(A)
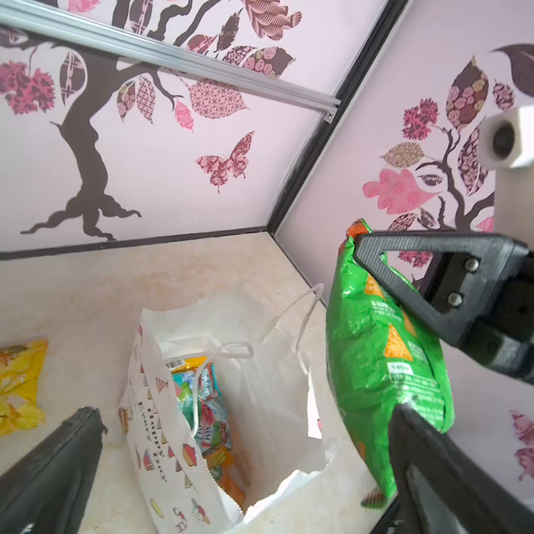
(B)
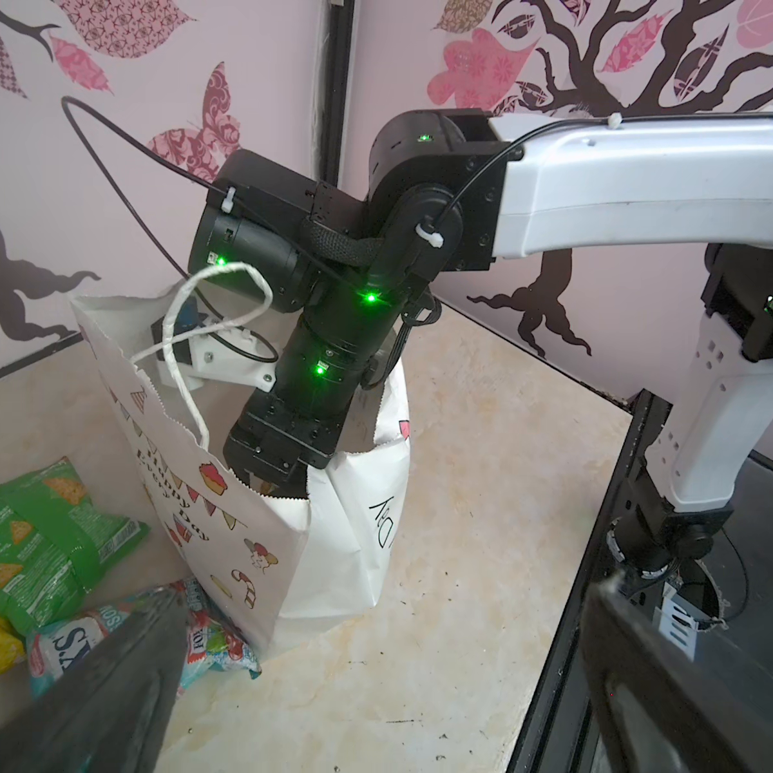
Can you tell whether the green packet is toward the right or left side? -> left
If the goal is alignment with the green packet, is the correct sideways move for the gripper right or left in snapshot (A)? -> right
